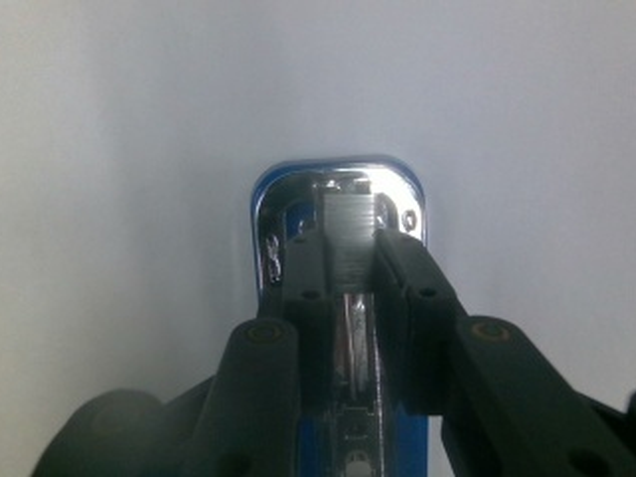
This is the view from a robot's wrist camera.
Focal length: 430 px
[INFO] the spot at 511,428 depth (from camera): 2 inches
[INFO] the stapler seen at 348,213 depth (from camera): 4 inches
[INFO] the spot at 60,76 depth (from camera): 6 inches
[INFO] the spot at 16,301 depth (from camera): 6 inches
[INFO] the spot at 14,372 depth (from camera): 6 inches
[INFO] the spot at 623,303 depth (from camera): 6 inches
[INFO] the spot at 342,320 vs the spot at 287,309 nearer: the spot at 287,309
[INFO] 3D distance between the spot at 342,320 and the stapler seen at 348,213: 1 inch
